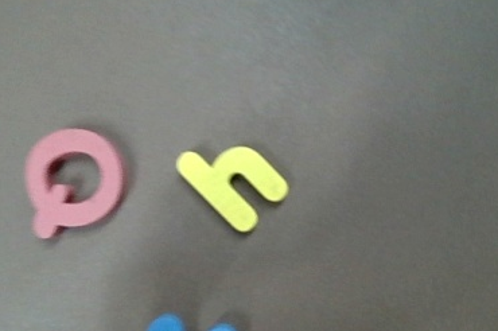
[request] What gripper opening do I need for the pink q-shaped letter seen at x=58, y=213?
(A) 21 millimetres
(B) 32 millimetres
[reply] B
